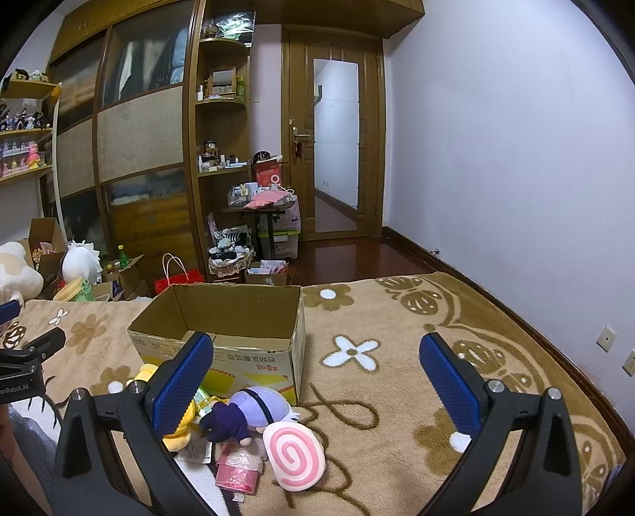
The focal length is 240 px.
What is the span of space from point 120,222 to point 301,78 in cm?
176.5

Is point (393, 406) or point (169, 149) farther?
point (169, 149)

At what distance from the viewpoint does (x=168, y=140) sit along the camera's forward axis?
1081 millimetres

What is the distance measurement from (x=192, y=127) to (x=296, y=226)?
96.7 centimetres

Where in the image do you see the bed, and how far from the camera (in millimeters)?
[397,397], 292 millimeters

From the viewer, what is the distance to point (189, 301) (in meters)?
0.398

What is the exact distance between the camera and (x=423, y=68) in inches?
49.76

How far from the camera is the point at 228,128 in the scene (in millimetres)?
1356

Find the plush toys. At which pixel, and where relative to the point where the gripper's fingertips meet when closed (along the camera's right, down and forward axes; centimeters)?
(242, 416), offset (-8.0, 12.6, 8.6)

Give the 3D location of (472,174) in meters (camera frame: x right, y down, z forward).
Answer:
(0.915, -0.527, 1.161)

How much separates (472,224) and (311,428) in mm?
1426

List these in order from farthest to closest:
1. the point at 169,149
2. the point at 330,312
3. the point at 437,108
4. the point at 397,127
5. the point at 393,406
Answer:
the point at 397,127 > the point at 437,108 > the point at 169,149 > the point at 330,312 > the point at 393,406

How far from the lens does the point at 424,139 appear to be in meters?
1.519

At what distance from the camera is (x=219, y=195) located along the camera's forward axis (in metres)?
1.501

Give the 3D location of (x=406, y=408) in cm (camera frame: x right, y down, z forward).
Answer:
(12.1, 19.6, 27.3)

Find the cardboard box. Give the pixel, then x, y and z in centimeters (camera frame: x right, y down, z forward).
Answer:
[254,364], at (-7.2, 11.6, 25.8)

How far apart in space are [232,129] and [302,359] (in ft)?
5.050

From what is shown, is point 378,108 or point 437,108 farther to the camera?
point 378,108

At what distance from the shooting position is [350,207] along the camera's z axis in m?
2.203

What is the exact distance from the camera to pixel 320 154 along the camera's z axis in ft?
6.395
